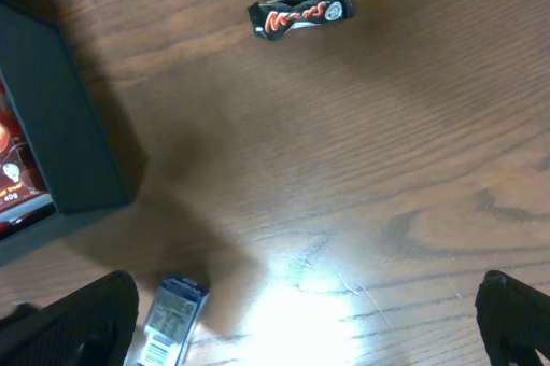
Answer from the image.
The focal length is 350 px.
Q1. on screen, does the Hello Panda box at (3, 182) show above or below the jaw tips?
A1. Above

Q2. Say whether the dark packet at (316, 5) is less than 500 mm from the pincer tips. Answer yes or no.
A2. Yes

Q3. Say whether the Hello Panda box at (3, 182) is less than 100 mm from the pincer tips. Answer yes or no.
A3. No

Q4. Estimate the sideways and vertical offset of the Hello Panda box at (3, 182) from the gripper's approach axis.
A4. Left 206 mm; down 34 mm

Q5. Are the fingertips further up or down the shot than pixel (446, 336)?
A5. Up

